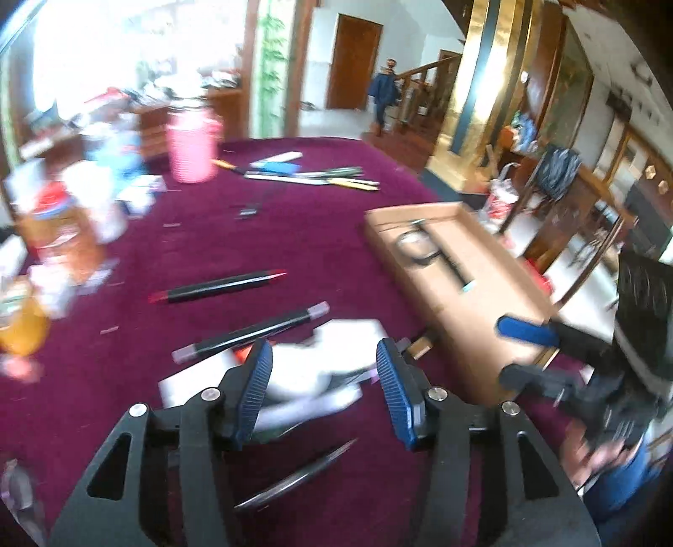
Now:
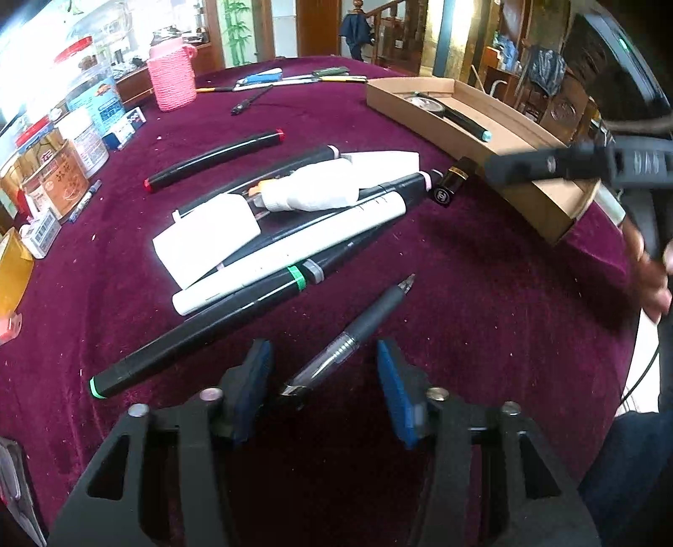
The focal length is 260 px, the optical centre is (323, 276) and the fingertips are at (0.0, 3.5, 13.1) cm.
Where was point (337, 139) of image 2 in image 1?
[325, 287]
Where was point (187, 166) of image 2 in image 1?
[190, 294]
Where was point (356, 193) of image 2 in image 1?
[323, 380]
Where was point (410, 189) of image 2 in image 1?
[365, 383]
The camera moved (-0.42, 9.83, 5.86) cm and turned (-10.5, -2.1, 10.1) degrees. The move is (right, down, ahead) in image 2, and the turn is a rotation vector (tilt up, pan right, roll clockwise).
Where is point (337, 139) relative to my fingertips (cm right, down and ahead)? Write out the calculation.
Same point in image 1: (325, 287)
Lens distortion: too large to triangulate
Depth ≈ 24.4 cm
Right of the camera ≈ 1.5 cm
Down from the camera ≈ -14.4 cm
Offset = (right, down, depth) - fingertips = (1.5, -14.4, 24.4) - (0.0, 3.5, 13.1) = (1.5, -17.9, 11.3) cm
Between the fingers? no
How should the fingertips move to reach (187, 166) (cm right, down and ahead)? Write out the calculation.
Same point in image 1: (190, 294)
Lens distortion: too large to triangulate
Depth ≈ 20.6 cm
Right of the camera ≈ -12.8 cm
Down from the camera ≈ -10.4 cm
Offset = (right, down, depth) - fingertips = (-12.8, -10.4, 20.6) - (0.0, 3.5, 13.1) = (-12.8, -13.9, 7.5) cm
Between the fingers? no
